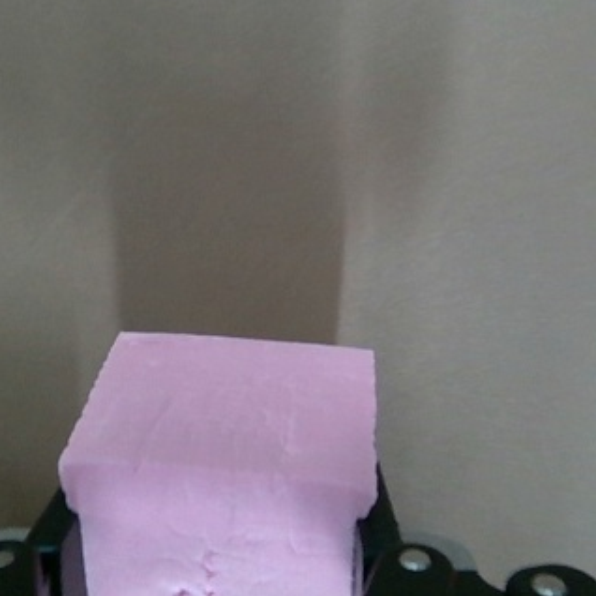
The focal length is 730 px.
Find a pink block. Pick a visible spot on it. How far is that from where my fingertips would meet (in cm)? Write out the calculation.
Where the fingertips would meet: pixel (226, 522), depth ≈ 16.4 cm
Pink block: pixel (218, 463), depth ≈ 13.2 cm
Ahead = object depth − fingertip depth = 13.2 − 16.4 = -3.2 cm
Right of the fingertips ≈ 0.1 cm
Down from the fingertips ≈ -2.3 cm
Straight-line distance = √(ahead² + right² + down²) = √((-3.2)² + 0.1² + (-2.3)²) = 3.9 cm
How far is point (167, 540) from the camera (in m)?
0.134
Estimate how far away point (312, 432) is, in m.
0.143
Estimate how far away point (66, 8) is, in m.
0.213
